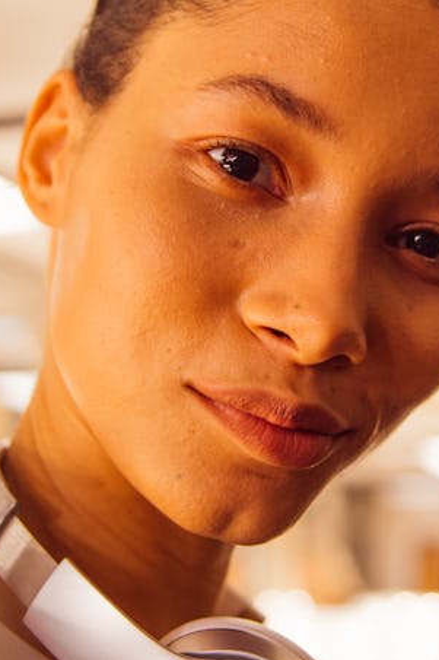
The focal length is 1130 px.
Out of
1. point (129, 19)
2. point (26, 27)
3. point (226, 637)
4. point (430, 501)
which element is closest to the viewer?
point (226, 637)

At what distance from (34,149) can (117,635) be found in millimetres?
234

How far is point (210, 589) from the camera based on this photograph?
20.8 inches

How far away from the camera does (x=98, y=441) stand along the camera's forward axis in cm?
46

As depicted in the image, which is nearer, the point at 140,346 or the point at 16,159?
the point at 140,346

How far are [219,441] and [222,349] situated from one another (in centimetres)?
3

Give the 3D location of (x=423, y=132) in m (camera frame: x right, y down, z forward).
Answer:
(0.08, -0.08, 0.43)

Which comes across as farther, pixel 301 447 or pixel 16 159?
pixel 16 159

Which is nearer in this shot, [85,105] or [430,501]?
[85,105]

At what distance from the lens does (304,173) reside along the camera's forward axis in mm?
434

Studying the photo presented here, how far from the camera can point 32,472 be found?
1.59 ft

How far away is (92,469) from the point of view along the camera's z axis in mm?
473

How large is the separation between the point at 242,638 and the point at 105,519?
0.09 meters

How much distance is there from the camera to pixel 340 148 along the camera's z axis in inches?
16.8

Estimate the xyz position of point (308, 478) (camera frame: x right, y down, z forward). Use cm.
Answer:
(3, 6, 43)

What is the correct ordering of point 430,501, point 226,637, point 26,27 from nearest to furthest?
point 226,637 < point 26,27 < point 430,501

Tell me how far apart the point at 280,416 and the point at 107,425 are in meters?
0.07

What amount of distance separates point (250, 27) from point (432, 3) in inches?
3.0

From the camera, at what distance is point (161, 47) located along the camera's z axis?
1.53 feet

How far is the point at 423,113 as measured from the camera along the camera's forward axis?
0.43 metres

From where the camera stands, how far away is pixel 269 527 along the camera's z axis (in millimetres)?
431

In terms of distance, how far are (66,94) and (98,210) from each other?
96 mm

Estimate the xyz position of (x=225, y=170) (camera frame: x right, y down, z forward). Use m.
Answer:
(0.00, -0.06, 0.44)
